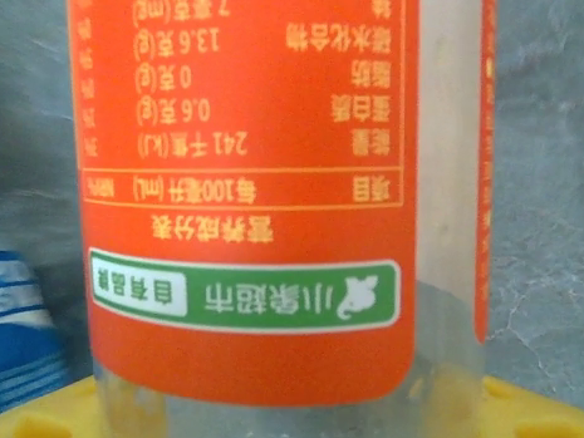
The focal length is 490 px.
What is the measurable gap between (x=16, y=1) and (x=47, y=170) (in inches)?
2.33

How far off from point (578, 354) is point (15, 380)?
140 millimetres

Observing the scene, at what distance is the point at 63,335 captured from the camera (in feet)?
0.506

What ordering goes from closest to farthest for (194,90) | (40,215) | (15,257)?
1. (194,90)
2. (15,257)
3. (40,215)

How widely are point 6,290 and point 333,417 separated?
9.9 cm

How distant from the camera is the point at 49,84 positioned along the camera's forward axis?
160mm

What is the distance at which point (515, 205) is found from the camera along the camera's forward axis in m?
0.132

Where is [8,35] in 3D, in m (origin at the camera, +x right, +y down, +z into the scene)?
(-0.095, -0.062, 0.164)

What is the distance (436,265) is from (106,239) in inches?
1.43

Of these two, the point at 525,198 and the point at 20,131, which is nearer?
the point at 525,198

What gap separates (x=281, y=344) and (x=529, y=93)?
0.118m

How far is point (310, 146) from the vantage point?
0.045m

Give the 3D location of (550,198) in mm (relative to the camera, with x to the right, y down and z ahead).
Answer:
(70, -5, 131)

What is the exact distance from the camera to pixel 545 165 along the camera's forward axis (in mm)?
132

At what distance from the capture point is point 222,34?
4.4 cm

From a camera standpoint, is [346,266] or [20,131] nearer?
[346,266]

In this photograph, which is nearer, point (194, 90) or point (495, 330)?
point (194, 90)

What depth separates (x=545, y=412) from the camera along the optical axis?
70mm

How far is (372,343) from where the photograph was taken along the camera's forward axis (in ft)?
0.161

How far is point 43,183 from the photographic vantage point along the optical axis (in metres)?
0.158

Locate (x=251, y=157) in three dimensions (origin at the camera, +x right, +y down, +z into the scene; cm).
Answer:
(-0.4, -0.6, 4.5)

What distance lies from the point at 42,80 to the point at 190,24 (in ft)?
0.456

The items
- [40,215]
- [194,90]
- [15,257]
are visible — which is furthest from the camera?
[40,215]
